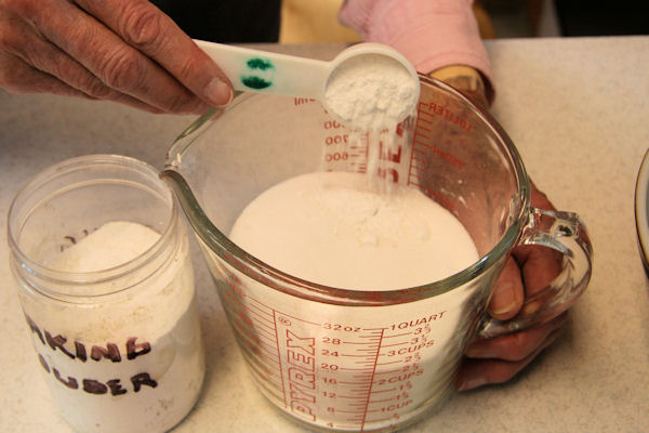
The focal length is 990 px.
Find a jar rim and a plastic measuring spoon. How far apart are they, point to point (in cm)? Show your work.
Jar rim: pixel (85, 275), depth: about 40.1 cm
Plastic measuring spoon: pixel (307, 70), depth: about 43.8 cm
Difference across the image: about 12.6 cm
Depth difference = 43.8 - 40.1 = 3.7 cm
Distance = sqrt(difference across the image^2 + depth difference^2) = sqrt(12.6^2 + 3.7^2) = 13.1 cm
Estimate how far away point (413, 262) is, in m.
0.459
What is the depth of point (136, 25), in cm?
43.2
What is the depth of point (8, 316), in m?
0.513
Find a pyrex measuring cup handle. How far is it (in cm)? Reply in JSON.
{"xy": [565, 280], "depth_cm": 45.0}
